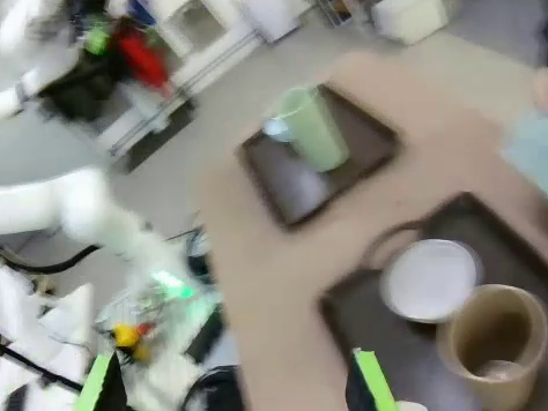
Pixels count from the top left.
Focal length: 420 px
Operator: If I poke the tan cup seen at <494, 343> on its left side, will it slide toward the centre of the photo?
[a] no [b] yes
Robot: a
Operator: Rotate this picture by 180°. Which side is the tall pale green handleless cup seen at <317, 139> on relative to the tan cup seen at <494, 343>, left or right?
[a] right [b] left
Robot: a
